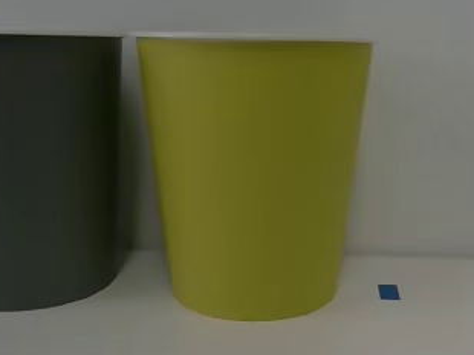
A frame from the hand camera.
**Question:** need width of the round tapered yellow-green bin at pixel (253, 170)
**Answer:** 163 millimetres

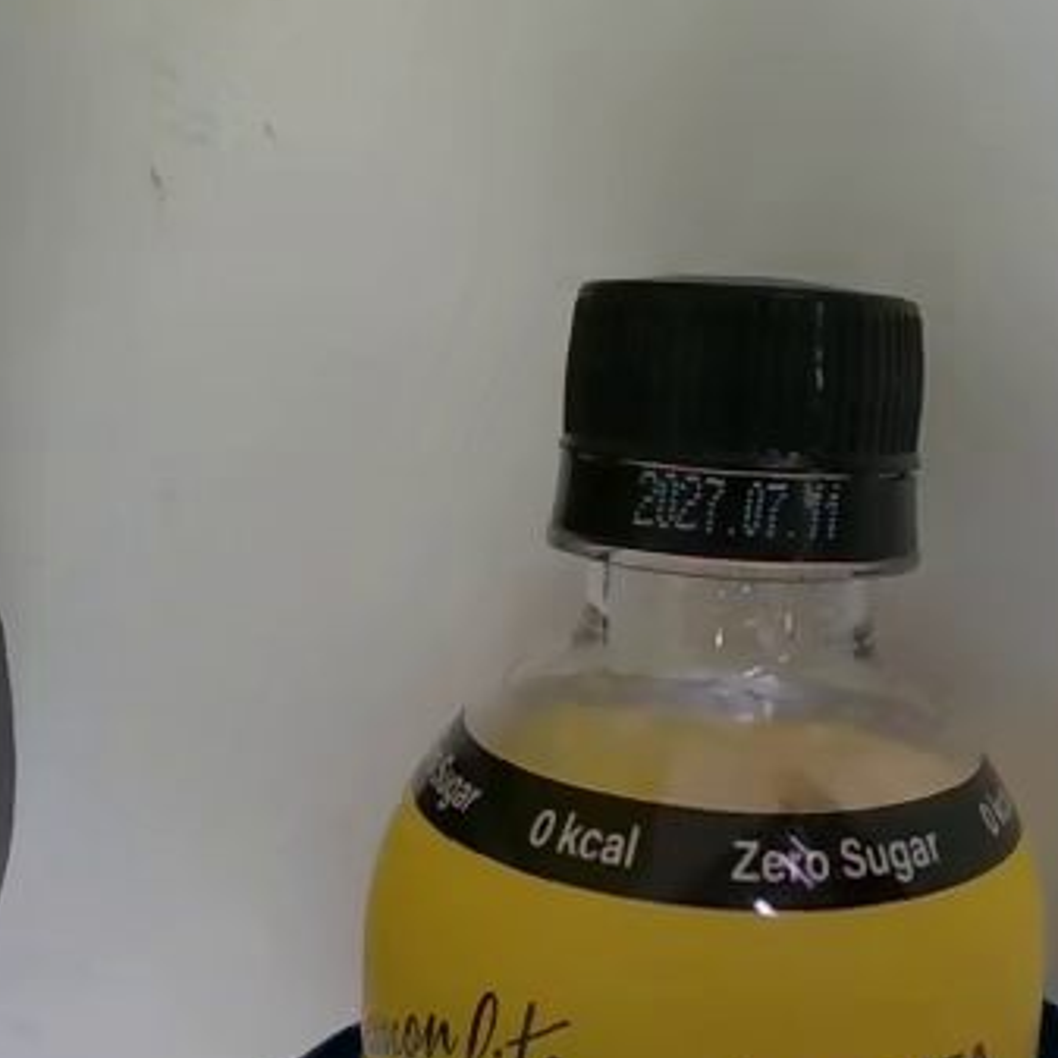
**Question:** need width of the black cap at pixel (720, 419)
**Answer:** 34 millimetres

